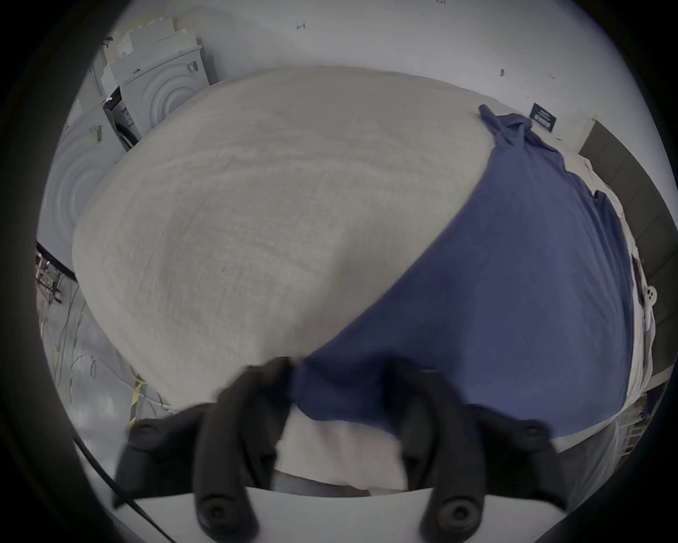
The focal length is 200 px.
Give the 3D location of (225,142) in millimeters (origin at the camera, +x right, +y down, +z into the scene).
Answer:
(-172, -194, 228)

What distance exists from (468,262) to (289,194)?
0.535 feet

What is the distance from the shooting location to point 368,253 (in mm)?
140

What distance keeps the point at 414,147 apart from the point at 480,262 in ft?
0.521

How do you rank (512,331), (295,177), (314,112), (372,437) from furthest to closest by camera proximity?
(314,112) → (295,177) → (512,331) → (372,437)

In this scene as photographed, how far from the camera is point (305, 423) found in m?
0.094

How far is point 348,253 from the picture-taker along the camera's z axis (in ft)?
0.458

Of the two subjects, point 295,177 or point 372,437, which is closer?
point 372,437

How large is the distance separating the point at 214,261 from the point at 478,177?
287 mm

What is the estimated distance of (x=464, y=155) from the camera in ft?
0.665

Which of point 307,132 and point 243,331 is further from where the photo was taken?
point 307,132

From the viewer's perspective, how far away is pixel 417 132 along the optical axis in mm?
221

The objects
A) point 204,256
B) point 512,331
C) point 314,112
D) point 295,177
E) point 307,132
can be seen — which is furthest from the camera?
point 314,112

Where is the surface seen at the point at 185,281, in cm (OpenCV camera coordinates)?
(-12.6, 0.7, 13.3)

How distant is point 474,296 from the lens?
12.9 centimetres

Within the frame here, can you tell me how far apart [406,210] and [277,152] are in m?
0.162

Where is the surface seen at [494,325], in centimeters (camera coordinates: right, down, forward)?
(11.4, 4.0, 11.6)

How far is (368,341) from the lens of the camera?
0.383 ft

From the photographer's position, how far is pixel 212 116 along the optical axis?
306 millimetres

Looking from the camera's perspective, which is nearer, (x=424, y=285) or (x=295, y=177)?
(x=424, y=285)

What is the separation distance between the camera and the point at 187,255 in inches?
5.64

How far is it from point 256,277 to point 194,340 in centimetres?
6.6

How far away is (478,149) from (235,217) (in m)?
0.333
